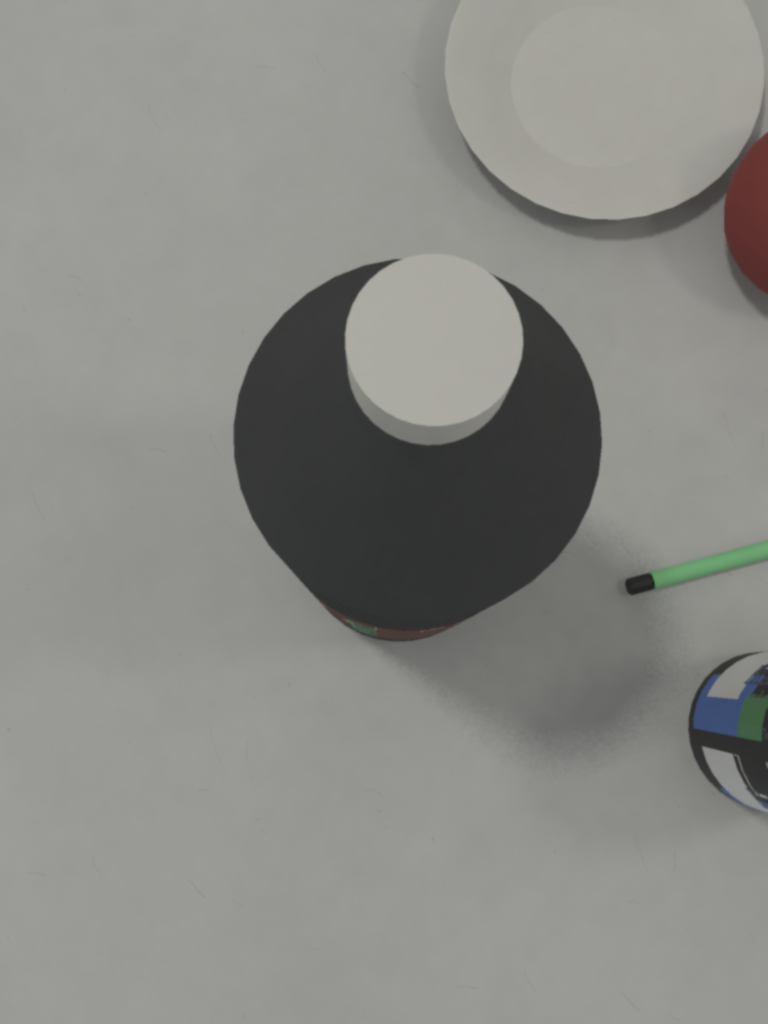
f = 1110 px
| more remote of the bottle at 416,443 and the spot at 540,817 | The spot at 540,817 |
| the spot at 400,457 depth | 21 centimetres |
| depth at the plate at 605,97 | 52 centimetres |
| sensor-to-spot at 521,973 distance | 47 centimetres |
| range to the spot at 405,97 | 52 centimetres |
